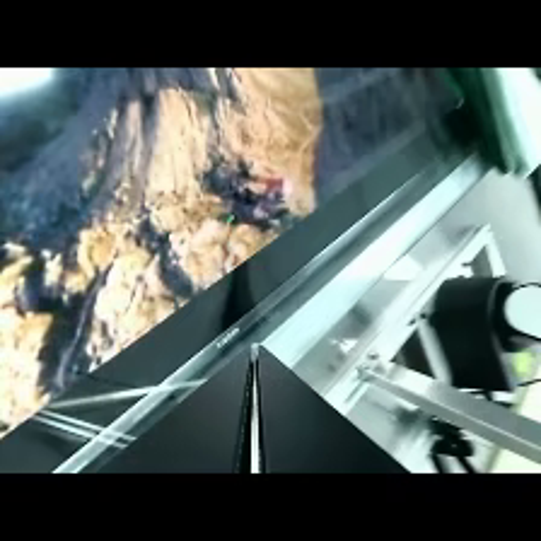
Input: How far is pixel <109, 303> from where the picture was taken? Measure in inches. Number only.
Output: 18.4
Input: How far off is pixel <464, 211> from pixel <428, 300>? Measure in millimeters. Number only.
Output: 208
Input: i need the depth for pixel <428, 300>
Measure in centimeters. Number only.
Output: 70.8
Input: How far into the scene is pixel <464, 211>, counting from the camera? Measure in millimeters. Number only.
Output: 844
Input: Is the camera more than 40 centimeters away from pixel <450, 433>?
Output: yes
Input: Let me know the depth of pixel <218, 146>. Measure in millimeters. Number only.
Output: 556
